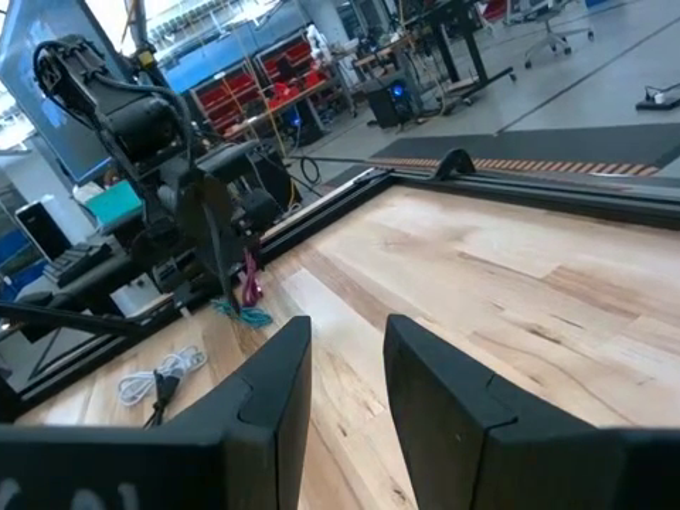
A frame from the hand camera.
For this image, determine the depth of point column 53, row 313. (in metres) 0.669 metres
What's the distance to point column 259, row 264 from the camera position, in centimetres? 74.7 centimetres
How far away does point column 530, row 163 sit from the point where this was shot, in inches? 106.1 inches
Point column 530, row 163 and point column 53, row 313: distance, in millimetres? 2605 millimetres
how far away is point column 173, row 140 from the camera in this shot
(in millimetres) 494 millimetres
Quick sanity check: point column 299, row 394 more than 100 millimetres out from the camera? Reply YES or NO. NO
